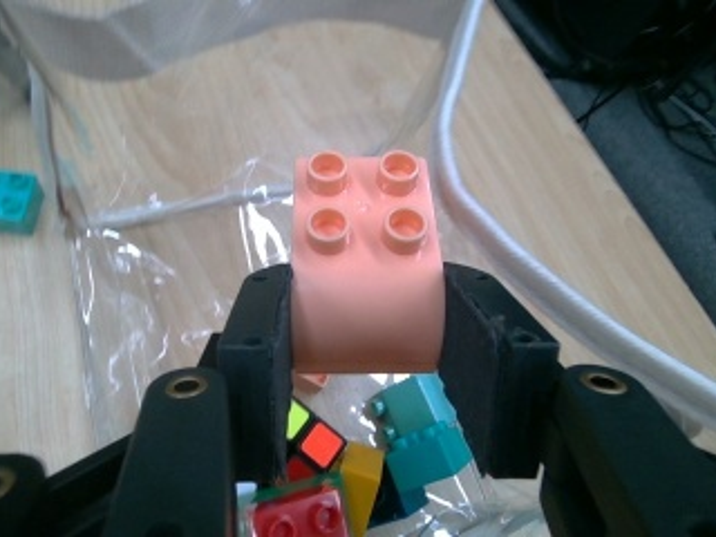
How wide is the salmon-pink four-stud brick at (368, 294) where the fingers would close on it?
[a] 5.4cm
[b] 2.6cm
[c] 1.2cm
b
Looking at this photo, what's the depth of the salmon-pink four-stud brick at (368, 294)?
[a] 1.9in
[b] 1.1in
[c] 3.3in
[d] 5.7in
c
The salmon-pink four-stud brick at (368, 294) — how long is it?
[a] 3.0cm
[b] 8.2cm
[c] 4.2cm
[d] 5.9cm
c
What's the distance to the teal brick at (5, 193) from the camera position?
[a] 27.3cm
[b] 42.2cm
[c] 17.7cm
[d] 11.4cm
a
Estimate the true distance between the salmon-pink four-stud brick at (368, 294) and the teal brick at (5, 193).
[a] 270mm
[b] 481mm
a
